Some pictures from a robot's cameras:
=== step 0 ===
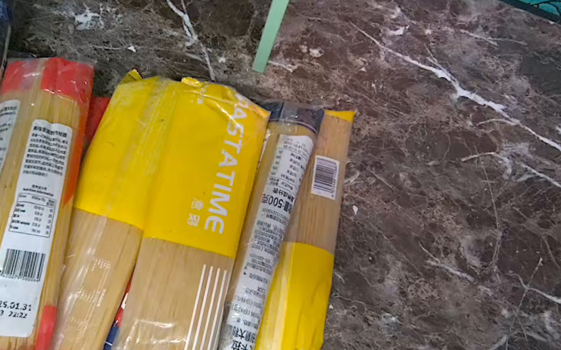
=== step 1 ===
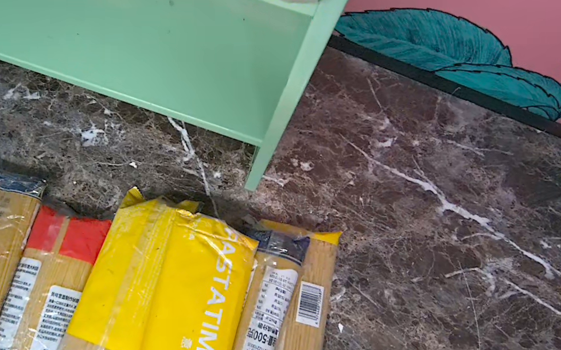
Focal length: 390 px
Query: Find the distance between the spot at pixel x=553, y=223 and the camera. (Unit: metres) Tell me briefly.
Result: Roughly 0.526 metres from the viewpoint.
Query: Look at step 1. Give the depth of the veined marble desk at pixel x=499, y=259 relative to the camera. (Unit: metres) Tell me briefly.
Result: I'd estimate 0.494 metres.
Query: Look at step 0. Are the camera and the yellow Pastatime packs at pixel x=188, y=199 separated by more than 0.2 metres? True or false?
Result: True
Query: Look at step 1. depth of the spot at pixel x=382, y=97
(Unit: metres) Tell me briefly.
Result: Depth: 0.541 metres.
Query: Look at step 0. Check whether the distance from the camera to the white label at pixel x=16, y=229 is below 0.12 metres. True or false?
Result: False
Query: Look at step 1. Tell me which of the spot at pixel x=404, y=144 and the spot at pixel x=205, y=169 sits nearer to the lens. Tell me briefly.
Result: Closer: the spot at pixel x=205, y=169
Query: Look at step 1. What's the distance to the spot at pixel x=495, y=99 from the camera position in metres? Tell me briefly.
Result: About 0.595 metres.
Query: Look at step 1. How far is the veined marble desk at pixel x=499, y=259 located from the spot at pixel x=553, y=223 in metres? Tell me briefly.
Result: About 0.087 metres.
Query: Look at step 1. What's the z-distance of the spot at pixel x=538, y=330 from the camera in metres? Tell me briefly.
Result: Roughly 0.474 metres.
